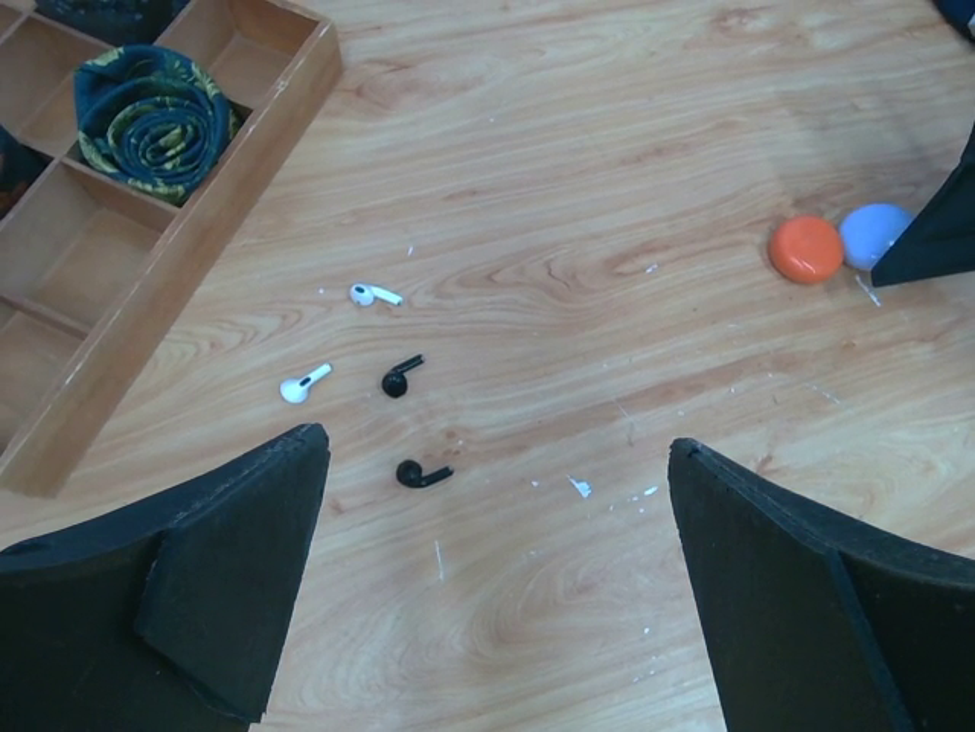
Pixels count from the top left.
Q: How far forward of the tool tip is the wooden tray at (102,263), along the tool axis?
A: 8.3 inches
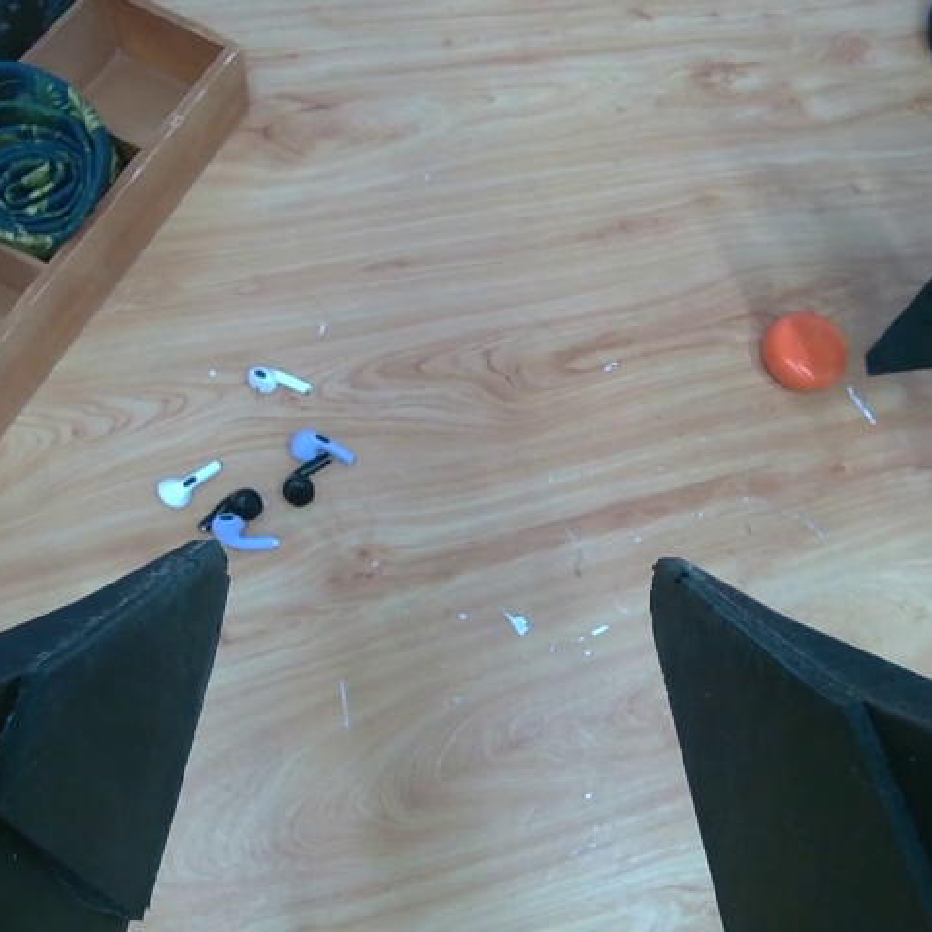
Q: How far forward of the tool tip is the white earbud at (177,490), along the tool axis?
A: 5.8 inches
